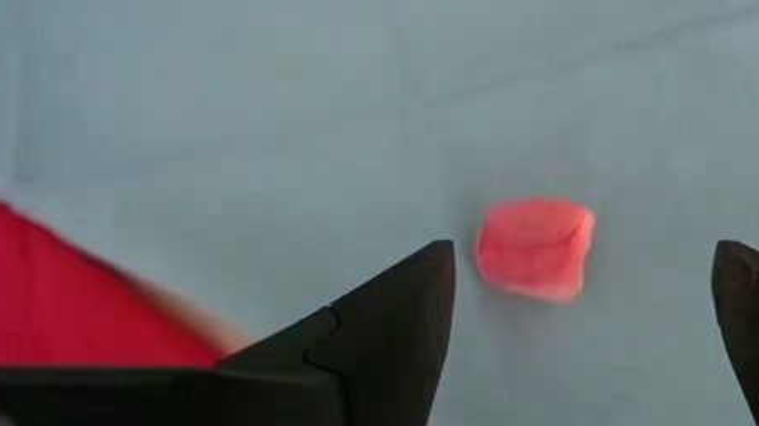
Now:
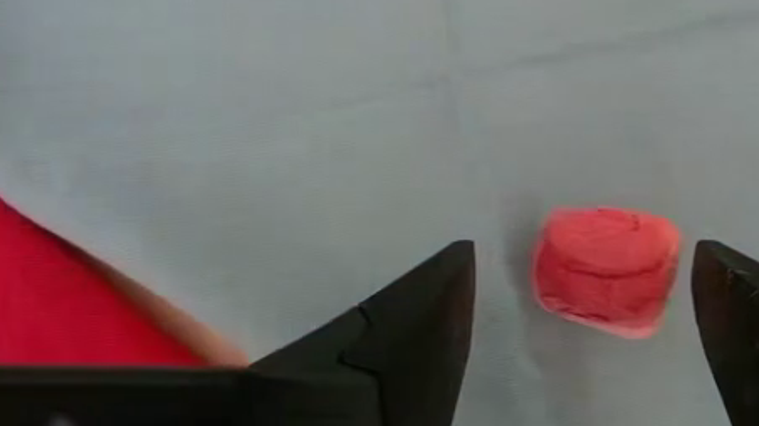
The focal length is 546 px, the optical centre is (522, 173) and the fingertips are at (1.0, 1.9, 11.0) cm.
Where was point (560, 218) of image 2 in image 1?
[496, 209]
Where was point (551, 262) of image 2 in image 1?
[490, 243]
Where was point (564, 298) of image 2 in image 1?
[498, 264]
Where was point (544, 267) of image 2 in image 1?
[485, 248]
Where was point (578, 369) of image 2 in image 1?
[518, 328]
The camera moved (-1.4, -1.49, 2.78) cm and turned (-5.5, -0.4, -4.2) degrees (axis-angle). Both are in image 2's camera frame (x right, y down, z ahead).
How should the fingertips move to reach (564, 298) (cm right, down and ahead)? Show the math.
In image 1: (498, 264)
Lens distortion: small
Corrected for the turn = (498, 264) rotated by (5.5, 0.4, 4.2) degrees = (497, 209)
Disparity in y = 209 - 298 = -89 px
Pixels from centre = 209 - 173 = 36 px
Depth = (focal length * move down - pixels from centre * move ahead) / disparity = (546 * (-1.49) - 36 * 2.78) / (-89) = (-813.54 - 100.08) / (-89) = -913.62 / (-89) = 10.3 cm
Right of the camera = (x - centre x) * depth / focal length = (564 - 522) * 10.3 / 546 = 0.8 cm
Down from the camera = (y - centre y) * depth / focal length = (298 - 173) * 10.3 / 546 = 2.4 cm
Offset = (right, down, depth) - fingertips = (0.8, 2.4, 10.3) - (1.0, 1.9, 11.0) = (-0.2, 0.5, -0.7) cm
Between the fingers? yes
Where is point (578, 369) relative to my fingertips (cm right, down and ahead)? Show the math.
In image 1: (518, 328)
Lens distortion: small
Corrected for the turn = (518, 328) rotated by (5.5, 0.4, 4.2) degrees = (513, 272)
Disparity in y = 272 - 369 = -97 px
Pixels from centre = 272 - 173 = 99 px
Depth = (focal length * move down - pixels from centre * move ahead) / disparity = (546 * (-1.49) - 99 * 2.78) / (-97) = (-813.54 - 275.22) / (-97) = -1088.76 / (-97) = 11.2 cm
Right of the camera = (x - centre x) * depth / focal length = (578 - 522) * 11.2 / 546 = 1.1 cm
Down from the camera = (y - centre y) * depth / focal length = (369 - 173) * 11.2 / 546 = 4.0 cm
Offset = (right, down, depth) - fingertips = (1.1, 4.0, 11.2) - (1.0, 1.9, 11.0) = (0.1, 2.1, 0.2) cm
Between the fingers? no
